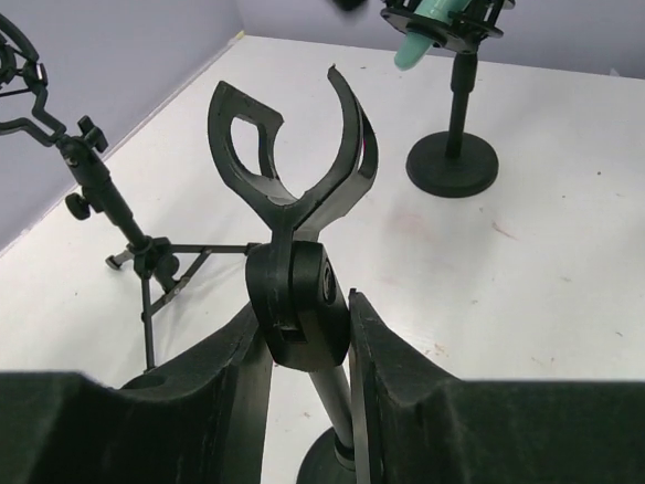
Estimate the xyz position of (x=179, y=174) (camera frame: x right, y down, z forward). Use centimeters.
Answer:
(-19.6, -9.3, 59.6)

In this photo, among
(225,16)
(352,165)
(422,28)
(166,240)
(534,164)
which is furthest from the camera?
(225,16)

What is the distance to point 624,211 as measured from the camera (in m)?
0.460

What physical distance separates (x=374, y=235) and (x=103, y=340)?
0.304 meters

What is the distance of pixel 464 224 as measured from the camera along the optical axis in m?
0.477

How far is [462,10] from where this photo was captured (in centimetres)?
34.0

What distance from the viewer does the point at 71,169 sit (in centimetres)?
31.7

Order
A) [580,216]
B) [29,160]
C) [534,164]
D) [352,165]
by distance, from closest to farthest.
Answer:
[352,165], [580,216], [534,164], [29,160]

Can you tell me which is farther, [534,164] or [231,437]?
[534,164]

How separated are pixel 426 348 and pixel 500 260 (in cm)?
12.9

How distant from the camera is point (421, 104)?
63.1cm

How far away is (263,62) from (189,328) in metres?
0.527

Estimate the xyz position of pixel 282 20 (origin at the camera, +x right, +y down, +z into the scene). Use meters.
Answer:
(-0.077, -0.422, 0.828)

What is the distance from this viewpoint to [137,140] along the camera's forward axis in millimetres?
661

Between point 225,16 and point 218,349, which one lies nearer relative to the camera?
point 218,349

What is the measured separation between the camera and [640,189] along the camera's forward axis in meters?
0.477

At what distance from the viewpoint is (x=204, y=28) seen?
0.784 m

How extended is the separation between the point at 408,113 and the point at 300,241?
56.0 centimetres

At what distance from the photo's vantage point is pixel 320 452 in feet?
1.088

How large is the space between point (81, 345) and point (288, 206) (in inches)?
16.65

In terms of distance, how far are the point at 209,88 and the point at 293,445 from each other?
1.956 feet

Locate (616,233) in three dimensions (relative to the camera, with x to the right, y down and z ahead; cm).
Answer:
(30.9, -0.9, 44.3)
